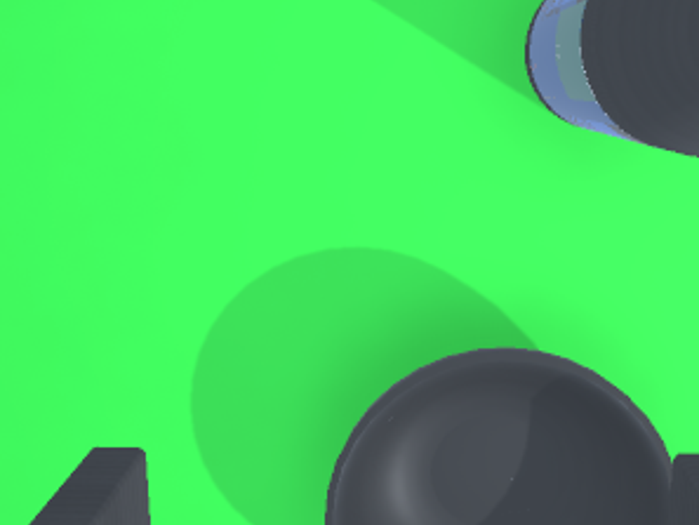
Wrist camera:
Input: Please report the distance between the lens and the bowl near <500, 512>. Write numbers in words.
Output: Thirty-six centimetres.
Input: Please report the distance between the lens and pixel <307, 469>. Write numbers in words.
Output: Thirty-seven centimetres.
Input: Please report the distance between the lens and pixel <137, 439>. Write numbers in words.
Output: Thirty-seven centimetres.
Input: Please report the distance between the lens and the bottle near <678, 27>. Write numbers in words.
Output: Seventeen centimetres.
